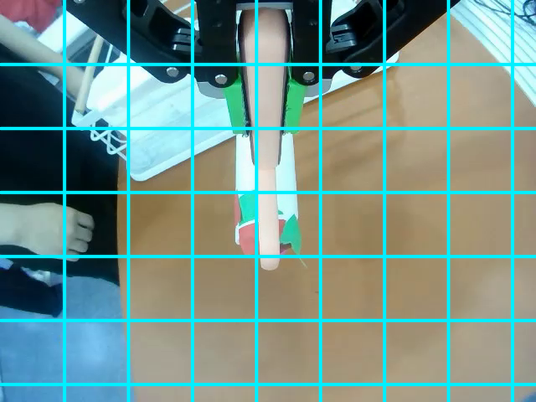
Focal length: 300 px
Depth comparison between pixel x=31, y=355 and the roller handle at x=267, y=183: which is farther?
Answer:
pixel x=31, y=355
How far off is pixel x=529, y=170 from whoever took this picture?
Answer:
24.4 centimeters
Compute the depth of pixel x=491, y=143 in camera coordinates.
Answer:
27.2 centimeters
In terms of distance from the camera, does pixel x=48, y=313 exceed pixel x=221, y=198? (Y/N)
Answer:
Y
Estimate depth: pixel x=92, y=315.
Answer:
128.9 centimeters
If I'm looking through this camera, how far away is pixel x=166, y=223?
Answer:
37.9 centimeters
